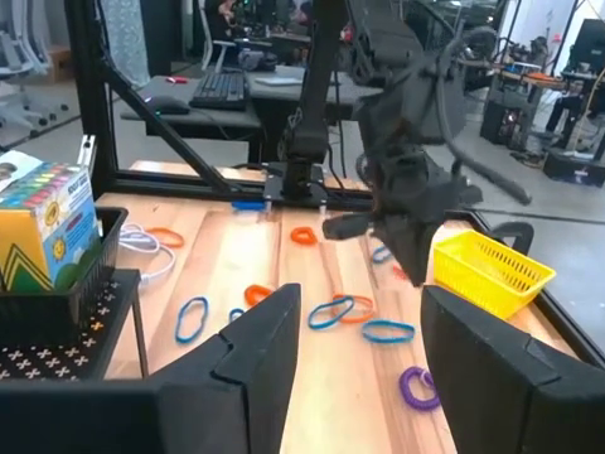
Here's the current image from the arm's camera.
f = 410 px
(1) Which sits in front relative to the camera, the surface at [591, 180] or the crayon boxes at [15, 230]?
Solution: the crayon boxes at [15, 230]
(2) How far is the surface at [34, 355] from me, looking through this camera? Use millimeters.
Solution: 259 millimeters
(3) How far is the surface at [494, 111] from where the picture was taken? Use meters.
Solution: 4.718 meters
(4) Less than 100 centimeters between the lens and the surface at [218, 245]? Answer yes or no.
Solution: yes
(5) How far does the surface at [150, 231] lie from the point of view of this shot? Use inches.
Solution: 26.5 inches
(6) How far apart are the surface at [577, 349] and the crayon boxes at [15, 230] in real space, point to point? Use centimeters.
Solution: 59.9 centimeters
